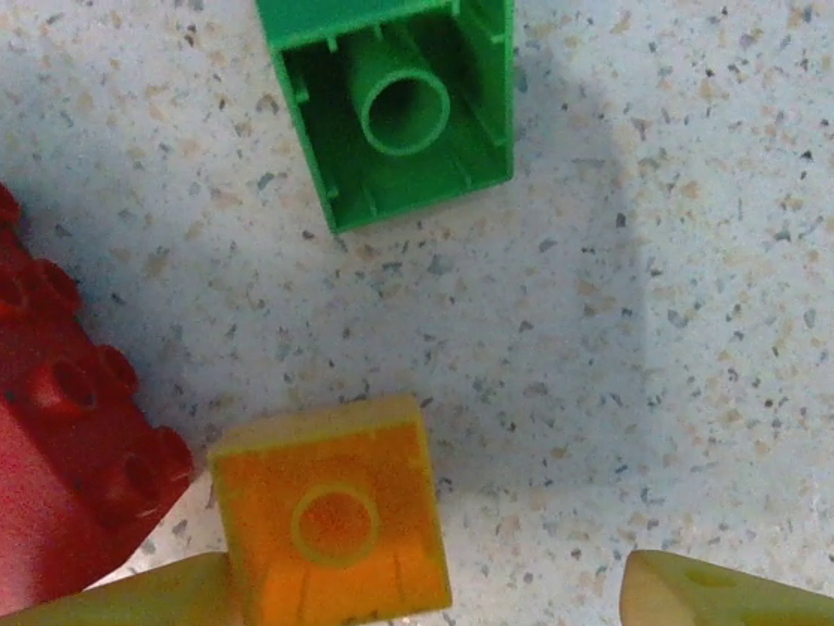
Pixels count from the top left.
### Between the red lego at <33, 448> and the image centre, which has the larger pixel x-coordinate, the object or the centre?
the centre

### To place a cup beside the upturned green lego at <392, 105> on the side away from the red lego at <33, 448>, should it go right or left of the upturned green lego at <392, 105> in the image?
right

